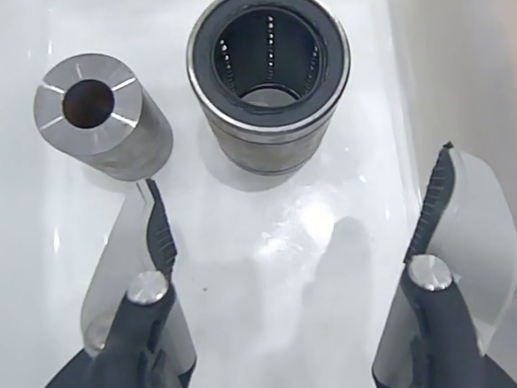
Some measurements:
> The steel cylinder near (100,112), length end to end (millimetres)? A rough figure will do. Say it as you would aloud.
fifty-four millimetres
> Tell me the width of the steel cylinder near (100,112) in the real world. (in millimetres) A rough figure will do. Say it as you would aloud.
thirty-six millimetres
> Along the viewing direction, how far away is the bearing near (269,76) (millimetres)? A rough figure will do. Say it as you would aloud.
one hundred seventy-five millimetres
